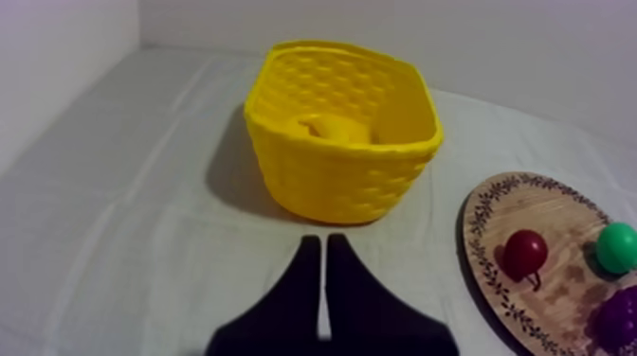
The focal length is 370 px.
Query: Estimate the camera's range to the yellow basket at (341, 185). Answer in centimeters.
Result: About 34.4 centimeters.
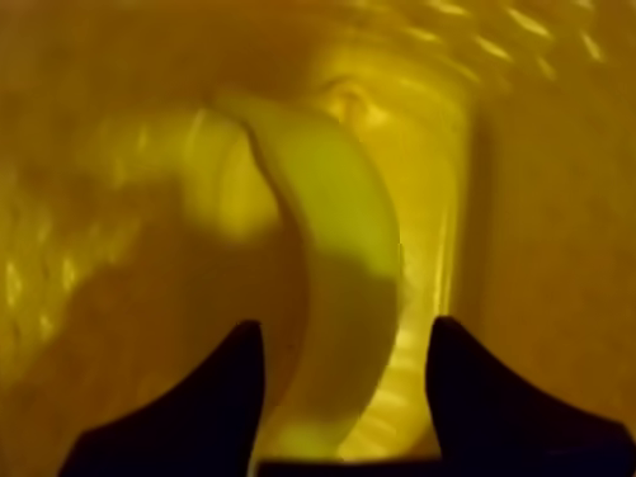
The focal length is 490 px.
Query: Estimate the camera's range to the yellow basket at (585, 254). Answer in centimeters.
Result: About 14.6 centimeters.
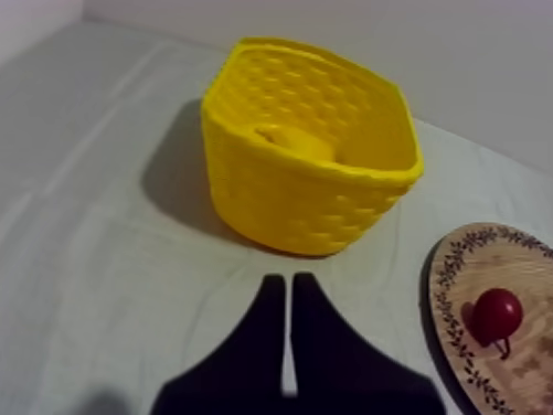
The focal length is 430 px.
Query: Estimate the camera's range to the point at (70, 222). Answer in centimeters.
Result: About 34.5 centimeters.
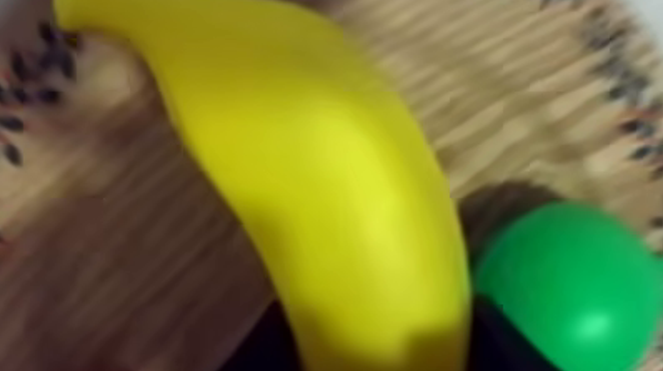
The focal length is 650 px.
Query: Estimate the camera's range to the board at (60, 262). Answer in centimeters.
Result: About 21.0 centimeters.
